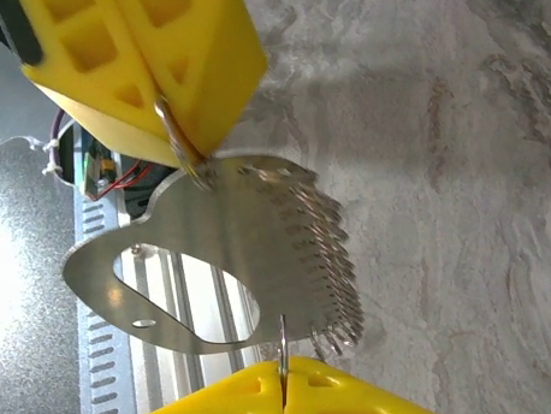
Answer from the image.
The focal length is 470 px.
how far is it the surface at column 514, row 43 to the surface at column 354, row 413 Around 45.8 cm
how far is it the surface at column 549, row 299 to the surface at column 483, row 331 Around 5.1 cm
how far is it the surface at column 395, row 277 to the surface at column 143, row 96 Around 27.5 cm
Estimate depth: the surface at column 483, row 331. Around 30.9 cm
